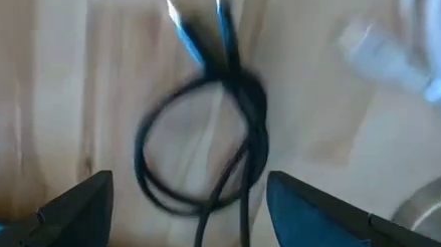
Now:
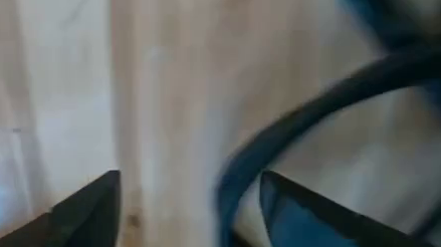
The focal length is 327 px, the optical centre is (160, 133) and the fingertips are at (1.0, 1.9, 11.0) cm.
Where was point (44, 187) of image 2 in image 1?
[32, 139]
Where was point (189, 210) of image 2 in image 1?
[121, 155]
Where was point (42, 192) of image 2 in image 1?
[30, 142]
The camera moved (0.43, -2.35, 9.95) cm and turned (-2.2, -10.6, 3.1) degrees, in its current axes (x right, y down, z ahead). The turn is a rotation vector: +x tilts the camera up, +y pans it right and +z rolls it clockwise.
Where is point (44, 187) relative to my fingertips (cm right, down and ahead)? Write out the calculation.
Same point in image 1: (32, 139)
Lens distortion: small
Corrected for the turn = (32, 139) rotated by (2.2, 10.6, -3.1) degrees = (98, 131)
Parallax in y = 131 − 187 = -56 px
Pixels from centre = 131 − 133 = -2 px
Depth = (focal length × move down − pixels from centre × move ahead) ÷ parallax = (327 × (-2.35) − (-2) × 9.95) ÷ (-56) = (-768.45 − (-19.9)) ÷ (-56) = -748.55 ÷ (-56) = 13.4 cm
Right of the camera = (x − centre x) × depth ÷ focal length = (44 − 160) × 13.4 ÷ 327 = -4.8 cm
Down from the camera = (y − centre y) × depth ÷ focal length = (187 − 133) × 13.4 ÷ 327 = 2.2 cm
Offset = (right, down, depth) − fingertips = (-4.8, 2.2, 13.4) − (1.0, 1.9, 11.0) = (-5.8, 0.3, 2.4) cm
Would closing now pinch that exact spot? no
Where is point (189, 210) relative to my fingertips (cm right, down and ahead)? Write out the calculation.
Same point in image 1: (121, 155)
Lens distortion: small
Corrected for the turn = (121, 155) rotated by (2.2, 10.6, -3.1) degrees = (183, 143)
Parallax in y = 143 − 210 = -67 px
Pixels from centre = 143 − 133 = 10 px
Depth = (focal length × move down − pixels from centre × move ahead) ÷ parallax = (327 × (-2.35) − 10 × 9.95) ÷ (-67) = (-768.45 − 99.5) ÷ (-67) = -867.95 ÷ (-67) = 13.0 cm
Right of the camera = (x − centre x) × depth ÷ focal length = (189 − 160) × 13.0 ÷ 327 = 1.2 cm
Down from the camera = (y − centre y) × depth ÷ focal length = (210 − 133) × 13.0 ÷ 327 = 3.1 cm
Offset = (right, down, depth) − fingertips = (1.2, 3.1, 13.0) − (1.0, 1.9, 11.0) = (0.2, 1.2, 2.0) cm
Would closing now pinch that exact spot? no
